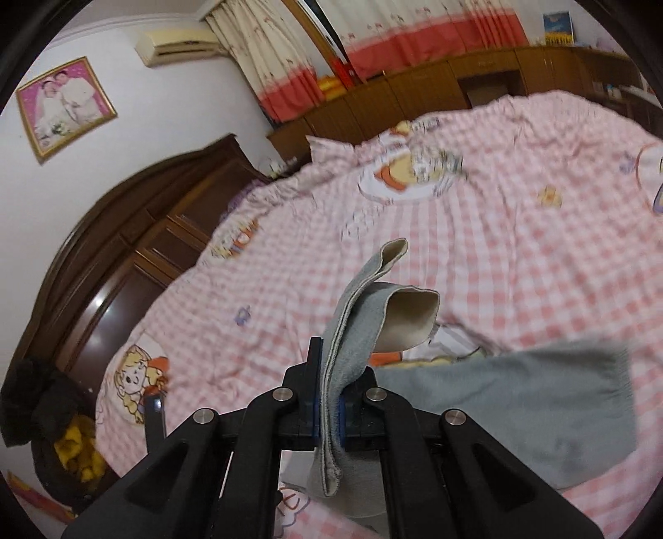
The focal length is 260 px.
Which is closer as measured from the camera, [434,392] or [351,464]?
[351,464]

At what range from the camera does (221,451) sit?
62mm

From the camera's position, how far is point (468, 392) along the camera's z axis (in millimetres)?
232

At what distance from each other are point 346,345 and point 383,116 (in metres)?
2.108

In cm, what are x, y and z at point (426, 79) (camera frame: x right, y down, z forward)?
(71.9, -150.9, 140.0)

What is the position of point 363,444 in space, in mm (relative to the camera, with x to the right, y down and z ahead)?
(10, 54, 70)

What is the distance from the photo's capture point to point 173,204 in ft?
3.713

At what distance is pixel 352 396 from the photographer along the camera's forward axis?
0.086 m

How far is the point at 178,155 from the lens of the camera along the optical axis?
3.831ft

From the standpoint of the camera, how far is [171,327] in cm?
63.9

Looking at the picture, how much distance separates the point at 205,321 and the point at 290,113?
2.051m

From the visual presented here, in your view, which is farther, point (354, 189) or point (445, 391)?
point (354, 189)

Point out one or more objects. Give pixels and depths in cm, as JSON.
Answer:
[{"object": "grey pants", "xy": [517, 406], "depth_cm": 19.3}]

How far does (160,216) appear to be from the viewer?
3.468 feet

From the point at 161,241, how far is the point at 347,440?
1.232 m

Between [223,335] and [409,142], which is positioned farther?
[409,142]

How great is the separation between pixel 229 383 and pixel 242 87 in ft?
8.179

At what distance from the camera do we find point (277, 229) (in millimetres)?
767
